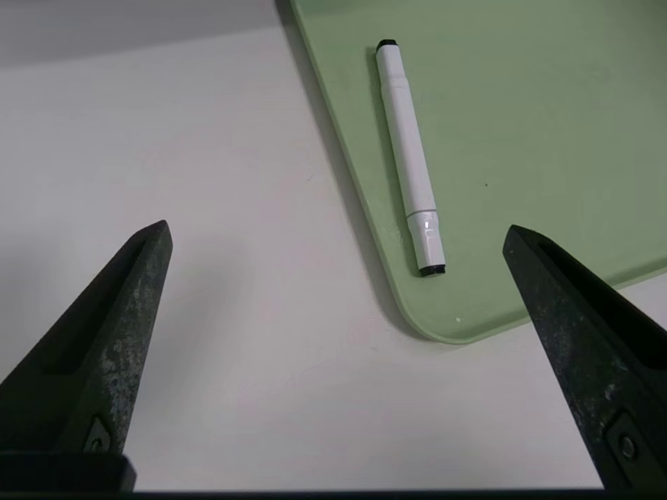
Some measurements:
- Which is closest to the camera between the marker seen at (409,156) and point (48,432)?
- point (48,432)
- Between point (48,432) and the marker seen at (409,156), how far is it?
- 23.9 cm
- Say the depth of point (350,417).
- 23.8 cm
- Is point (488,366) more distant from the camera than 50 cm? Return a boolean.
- false
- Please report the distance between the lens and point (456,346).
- 26.3 cm
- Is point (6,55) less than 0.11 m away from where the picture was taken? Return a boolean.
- false
